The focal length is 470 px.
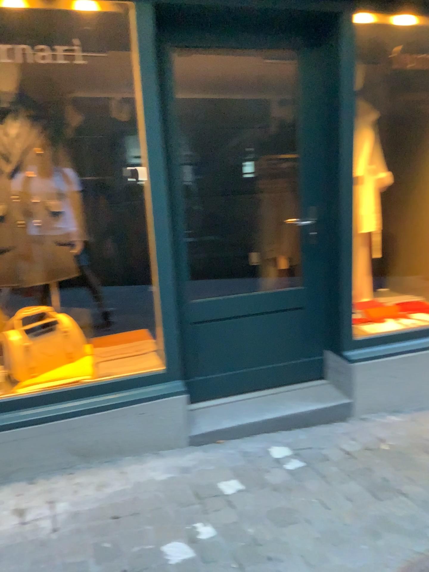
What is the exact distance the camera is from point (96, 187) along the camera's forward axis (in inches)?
84.0

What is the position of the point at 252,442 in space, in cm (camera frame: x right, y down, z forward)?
(19, 80, 232)

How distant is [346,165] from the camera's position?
244 centimetres

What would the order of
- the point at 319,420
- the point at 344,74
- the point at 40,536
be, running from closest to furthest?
the point at 40,536 → the point at 344,74 → the point at 319,420

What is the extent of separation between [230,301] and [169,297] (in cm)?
42

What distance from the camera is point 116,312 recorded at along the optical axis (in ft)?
9.66

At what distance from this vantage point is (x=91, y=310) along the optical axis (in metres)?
2.69

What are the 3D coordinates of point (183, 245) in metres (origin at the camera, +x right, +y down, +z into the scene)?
(-0.15, -0.17, 2.38)

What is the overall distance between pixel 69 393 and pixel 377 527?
55.7 inches

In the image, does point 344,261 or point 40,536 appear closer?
point 40,536

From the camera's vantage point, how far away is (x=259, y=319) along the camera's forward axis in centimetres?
262

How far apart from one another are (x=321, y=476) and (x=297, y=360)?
2.55 ft

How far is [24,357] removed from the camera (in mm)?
2326

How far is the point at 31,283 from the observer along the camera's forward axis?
2430mm

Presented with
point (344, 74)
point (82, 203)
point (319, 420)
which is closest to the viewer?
point (82, 203)

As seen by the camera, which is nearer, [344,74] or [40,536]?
[40,536]

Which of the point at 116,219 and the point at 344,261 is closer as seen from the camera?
the point at 116,219

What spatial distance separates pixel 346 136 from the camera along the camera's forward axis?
240 centimetres

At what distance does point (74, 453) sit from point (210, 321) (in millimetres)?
923

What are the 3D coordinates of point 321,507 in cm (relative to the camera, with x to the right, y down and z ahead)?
(42, 89, 184)

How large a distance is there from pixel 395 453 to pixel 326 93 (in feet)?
5.99

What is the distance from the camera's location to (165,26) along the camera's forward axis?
2.20 m

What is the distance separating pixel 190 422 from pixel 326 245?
120 cm
